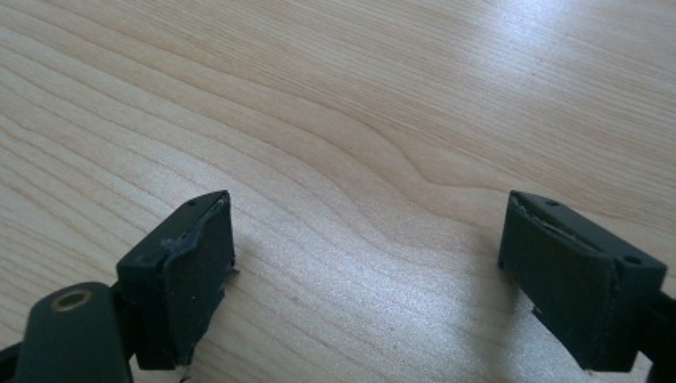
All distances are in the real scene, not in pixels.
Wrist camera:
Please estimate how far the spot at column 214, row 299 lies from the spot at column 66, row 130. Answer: roughly 98 mm
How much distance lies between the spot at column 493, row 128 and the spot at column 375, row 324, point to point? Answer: roughly 83 mm
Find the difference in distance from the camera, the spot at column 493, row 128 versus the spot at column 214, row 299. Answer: roughly 49 mm
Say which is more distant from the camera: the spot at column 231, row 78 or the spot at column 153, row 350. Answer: the spot at column 231, row 78
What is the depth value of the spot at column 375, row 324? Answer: roughly 97 mm
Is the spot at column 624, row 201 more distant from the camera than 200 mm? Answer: nope
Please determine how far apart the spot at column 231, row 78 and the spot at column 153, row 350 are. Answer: roughly 107 mm
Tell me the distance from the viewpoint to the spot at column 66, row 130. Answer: roughly 127 mm
